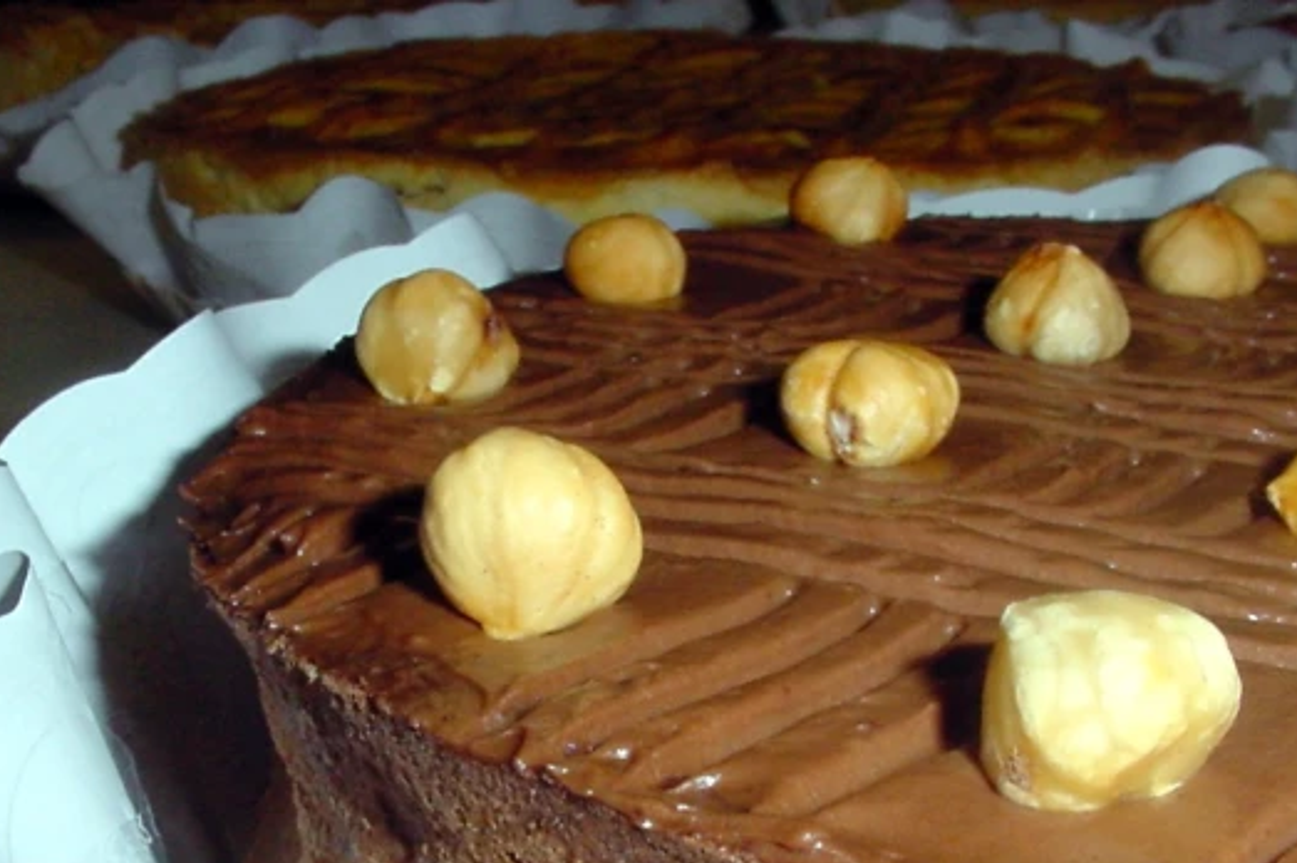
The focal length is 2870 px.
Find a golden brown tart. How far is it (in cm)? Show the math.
Pixel: (660, 122)
Endpoints: (125, 142), (1246, 112)
Apparent size = √((1246 − 125)² + (142 − 112)²) = 1121 px
Physical size ≈ 23.5 cm
Distance from the camera = focal length × physical size / apparent size = 2870 × 23.5 / 1121 = 60.2 cm
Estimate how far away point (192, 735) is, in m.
0.438
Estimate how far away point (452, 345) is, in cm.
40.8
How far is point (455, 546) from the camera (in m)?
0.359
